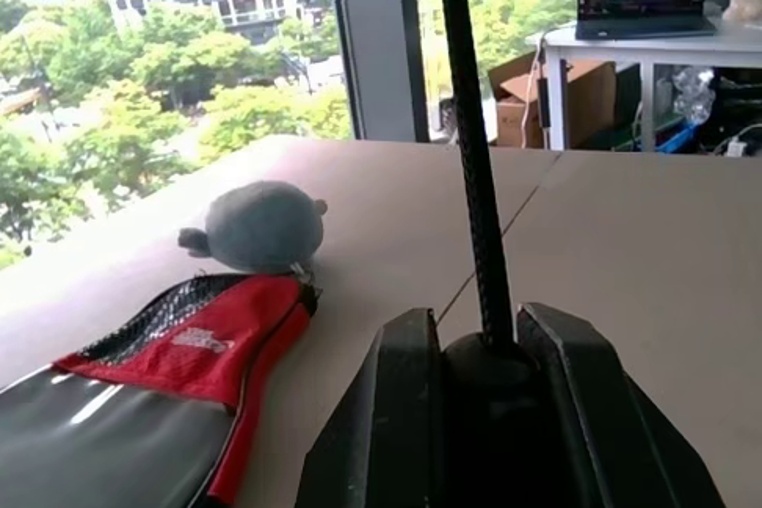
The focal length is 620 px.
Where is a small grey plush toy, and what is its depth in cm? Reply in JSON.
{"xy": [262, 226], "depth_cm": 40.9}
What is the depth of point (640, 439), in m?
0.064
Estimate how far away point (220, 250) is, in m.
0.414
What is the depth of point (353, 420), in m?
0.070
